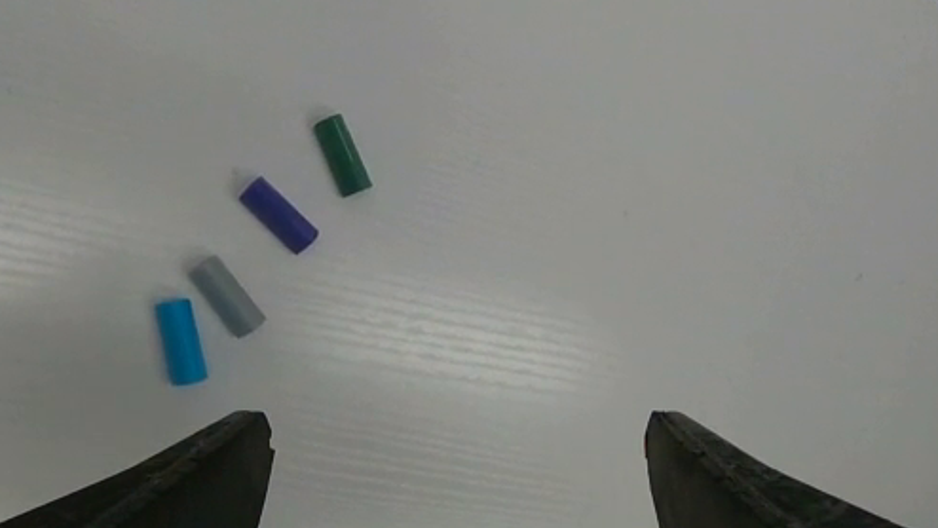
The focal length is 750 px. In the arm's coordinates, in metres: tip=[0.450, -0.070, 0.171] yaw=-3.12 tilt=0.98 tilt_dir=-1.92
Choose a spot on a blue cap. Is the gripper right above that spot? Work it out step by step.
Blue cap: pixel (262, 200)
Where the gripper would land: (278, 386)
Gap right in the image ≈ -0.008 m
Gap up in the image ≈ 0.069 m
Image right, in the arm's axes = (cos(yaw), sin(yaw)) = (cos(-3.12), sin(-3.12)) = (-1.000, -0.022)
Image up, in the arm's axes = (-sin(yaw), cos(yaw)) = (0.022, -1.000)
Move = gap right × image right + gap up × image up = -0.008 × (-1.000, -0.022) + 0.069 × (0.022, -1.000) = (0.010, -0.069) m
New position = tip + move = (0.450, -0.070) + (0.010, -0.069) = (0.460, -0.139) m
Distance to move = √(0.010² + (-0.069)²) = 0.070 m
Lined up (within 0.02 m)? 0.070 ≥ 0.02, so no
